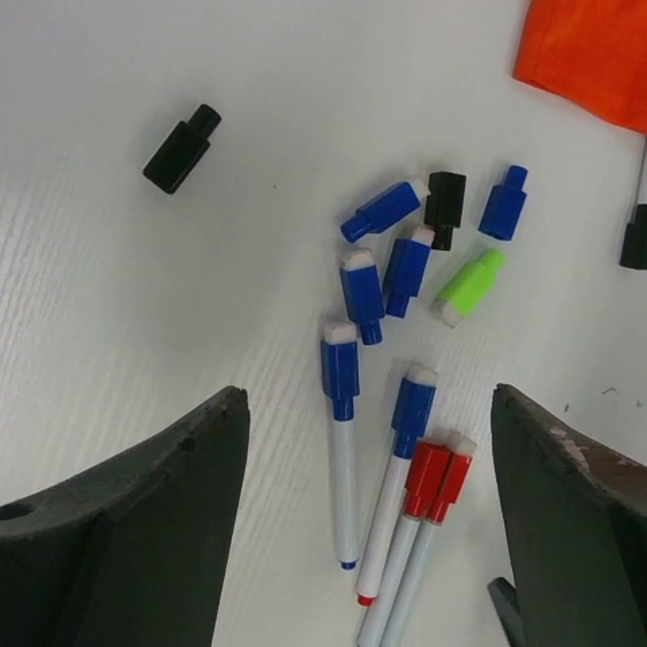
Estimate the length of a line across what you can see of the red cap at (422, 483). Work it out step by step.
True size ~ 3.7 cm
Endpoints: (411, 517), (435, 444)
Apparent size = sqrt((435 - 411)**2 + (517 - 444)**2) = 77 px
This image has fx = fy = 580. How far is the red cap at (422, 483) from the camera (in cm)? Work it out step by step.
Distance from the camera = focal length * true size / apparent size = 580 * 3.7 / 77 = 27.9 cm
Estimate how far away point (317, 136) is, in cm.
23.4
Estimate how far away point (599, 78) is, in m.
0.279
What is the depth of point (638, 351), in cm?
32.5
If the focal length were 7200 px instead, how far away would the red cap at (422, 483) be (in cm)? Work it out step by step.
Distance from the camera = focal length * true size / apparent size = 7200 * 3.7 / 77 = 346.0 cm
